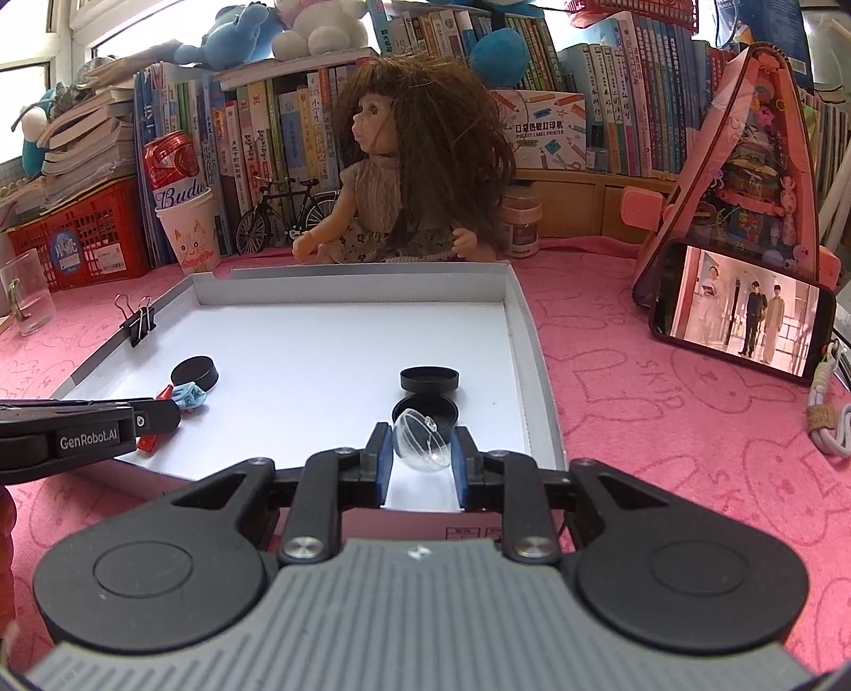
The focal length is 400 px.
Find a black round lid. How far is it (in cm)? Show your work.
Location: (418, 380)
Opposite edges: (400, 380), (458, 380)
Size in the image = 458 - 400 = 58 px
Physical size ≈ 3.2 cm
Depth = focal length · physical size / size in the image = 400 · 3.2 / 58 = 22.1 cm
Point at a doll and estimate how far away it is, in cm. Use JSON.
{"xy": [418, 125], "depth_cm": 30.4}
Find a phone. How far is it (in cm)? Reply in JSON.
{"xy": [716, 303], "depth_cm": 23.9}
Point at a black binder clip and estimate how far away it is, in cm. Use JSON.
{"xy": [137, 325], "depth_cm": 26.4}
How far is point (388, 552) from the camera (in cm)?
5.5
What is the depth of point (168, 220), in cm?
39.1
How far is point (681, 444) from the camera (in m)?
0.179
